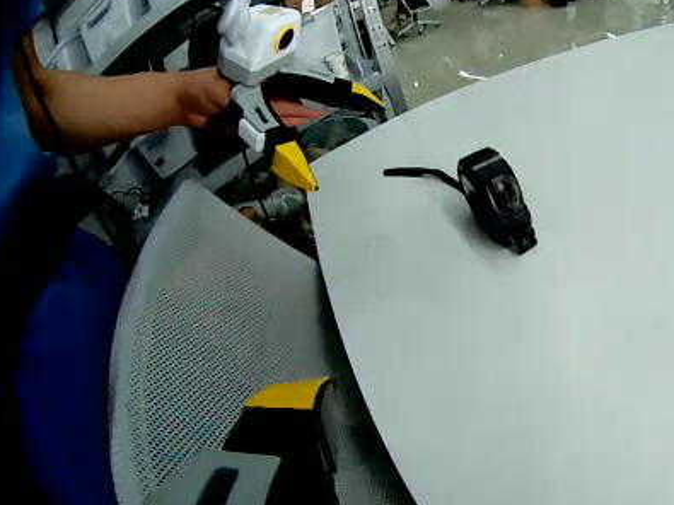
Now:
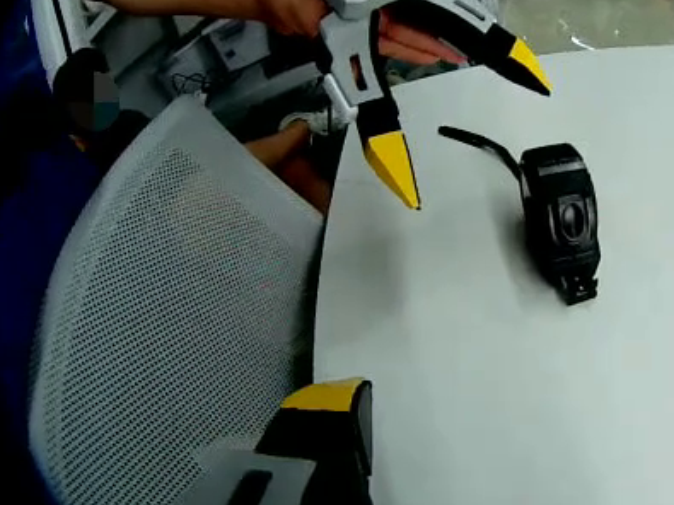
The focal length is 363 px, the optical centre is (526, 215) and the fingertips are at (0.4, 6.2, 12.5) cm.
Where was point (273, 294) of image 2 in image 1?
[298, 322]
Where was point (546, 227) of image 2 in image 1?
[488, 202]
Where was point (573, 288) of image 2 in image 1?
[519, 241]
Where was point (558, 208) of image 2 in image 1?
[493, 186]
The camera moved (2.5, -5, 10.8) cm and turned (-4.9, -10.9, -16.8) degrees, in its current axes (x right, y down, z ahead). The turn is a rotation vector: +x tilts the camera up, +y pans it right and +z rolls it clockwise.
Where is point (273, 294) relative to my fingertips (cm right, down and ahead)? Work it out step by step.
In image 1: (298, 322)
Lens distortion: significant, but it mostly cancels in the depth
Corrected for the turn = (298, 322) rotated by (4.9, 10.9, 16.8) degrees = (373, 228)
Disparity in x = 373 - 273 = 100 px
Pixels from centre = 373 - 526 = -153 px
Depth = (focal length * move right - pixels from centre * move ahead) / disparity = (363 * 2.5 - (-153) * 10.8) / 100 = (907.5 - (-1652.4)) / 100 = 2559.9 / 100 = 25.6 cm
Right of the camera ~ -22.1 cm
Down from the camera ~ 6.9 cm
Offset = (right, down, depth) - fingertips = (-22.1, 6.9, 25.6) - (0.4, 6.2, 12.5) = (-22.5, 0.7, 13.1) cm
Between the fingers? no
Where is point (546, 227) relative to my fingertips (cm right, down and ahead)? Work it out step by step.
In image 1: (488, 202)
Lens distortion: small
Corrected for the turn = (488, 202) rotated by (4.9, 10.9, 16.8) degrees = (566, 171)
Disparity in y = 171 - 227 = -56 px
Pixels from centre = 171 - 215 = -44 px
Depth = (focal length * move down - pixels from centre * move ahead) / disparity = (363 * (-5) - (-44) * 10.8) / (-56) = (-1815 - (-475.2)) / (-56) = -1339.8 / (-56) = 23.9 cm
Right of the camera = (x - centre x) * depth / focal length = (546 - 526) * 23.9 / 363 = 1.3 cm
Down from the camera = (y - centre y) * depth / focal length = (227 - 215) * 23.9 / 363 = 0.8 cm
Offset = (right, down, depth) - fingertips = (1.3, 0.8, 23.9) - (0.4, 6.2, 12.5) = (0.9, -5.4, 11.4) cm
Between the fingers? no
